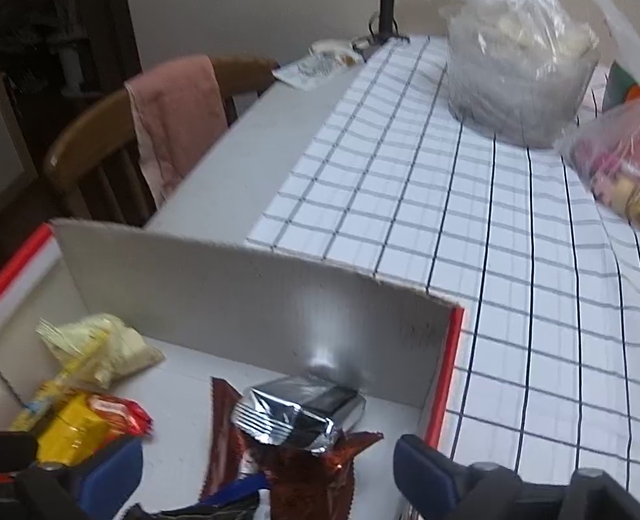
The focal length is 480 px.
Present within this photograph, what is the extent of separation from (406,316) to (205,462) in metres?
0.158

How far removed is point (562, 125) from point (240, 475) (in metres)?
0.579

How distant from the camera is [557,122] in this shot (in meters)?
0.565

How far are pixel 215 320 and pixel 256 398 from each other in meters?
0.111

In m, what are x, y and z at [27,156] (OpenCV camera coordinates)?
(-1.320, -0.524, 1.896)

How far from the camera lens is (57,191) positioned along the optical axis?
584 mm

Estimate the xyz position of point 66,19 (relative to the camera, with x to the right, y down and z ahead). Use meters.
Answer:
(-1.548, -1.619, 2.516)

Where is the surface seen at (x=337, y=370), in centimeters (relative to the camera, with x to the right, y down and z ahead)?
(1.2, 7.3, 31.6)

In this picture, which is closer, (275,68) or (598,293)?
(598,293)

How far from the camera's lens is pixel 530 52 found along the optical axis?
1.725ft

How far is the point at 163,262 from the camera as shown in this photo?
29.9 centimetres

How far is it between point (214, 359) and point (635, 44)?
51.9cm

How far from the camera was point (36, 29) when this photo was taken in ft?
8.674

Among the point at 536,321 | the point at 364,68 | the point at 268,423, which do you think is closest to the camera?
the point at 268,423

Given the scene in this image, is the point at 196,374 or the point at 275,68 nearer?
the point at 196,374

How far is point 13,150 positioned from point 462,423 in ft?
7.111

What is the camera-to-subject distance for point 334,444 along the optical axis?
0.783ft

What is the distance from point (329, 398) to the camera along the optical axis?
0.839 feet

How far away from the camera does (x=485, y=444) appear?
29.6 centimetres

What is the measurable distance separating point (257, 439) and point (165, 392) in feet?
0.451

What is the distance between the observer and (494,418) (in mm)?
312

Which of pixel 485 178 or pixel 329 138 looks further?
pixel 329 138

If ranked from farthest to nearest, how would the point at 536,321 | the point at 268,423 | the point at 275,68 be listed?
the point at 275,68, the point at 536,321, the point at 268,423
